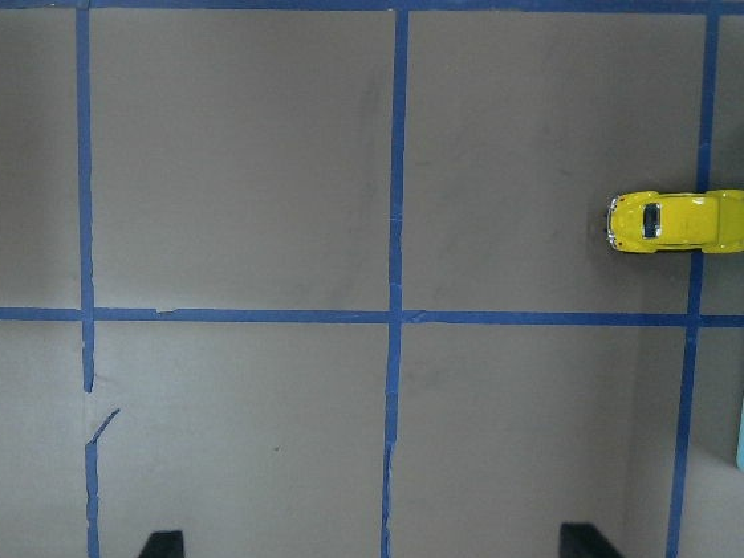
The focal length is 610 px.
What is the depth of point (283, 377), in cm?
50.0
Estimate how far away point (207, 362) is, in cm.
49.9
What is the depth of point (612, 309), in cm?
49.4
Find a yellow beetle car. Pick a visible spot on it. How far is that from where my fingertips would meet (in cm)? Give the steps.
Where the fingertips would meet: at (369, 544), depth ≈ 16.0 cm
Yellow beetle car: at (647, 222), depth ≈ 45.6 cm
Forward = object depth − fingertip depth = 45.6 − 16.0 = 29.6 cm
Right of the fingertips ≈ 22.8 cm
Down from the fingertips ≈ -12.9 cm
Total distance = √(forward² + right² + down²) = √(29.6² + 22.8² + (-12.9)²) = 39.5 cm
